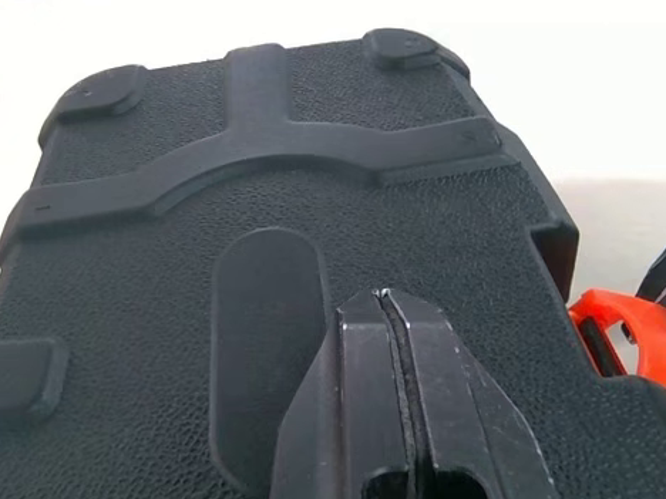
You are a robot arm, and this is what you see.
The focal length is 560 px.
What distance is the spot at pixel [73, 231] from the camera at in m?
0.139

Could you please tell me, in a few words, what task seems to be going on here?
Possibly reaching toward a case

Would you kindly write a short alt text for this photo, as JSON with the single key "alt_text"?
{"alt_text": "Close view of a dark, textured plastic surface with raised bands, with gripper jaws in the foreground"}

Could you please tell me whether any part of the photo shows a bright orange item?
Yes, a bright orange item is partly visible at the right edge.

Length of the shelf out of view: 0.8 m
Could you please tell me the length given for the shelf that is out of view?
The shelf's length is given as 0.8 m.

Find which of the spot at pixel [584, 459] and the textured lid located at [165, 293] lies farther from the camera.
textured lid located at [165, 293]

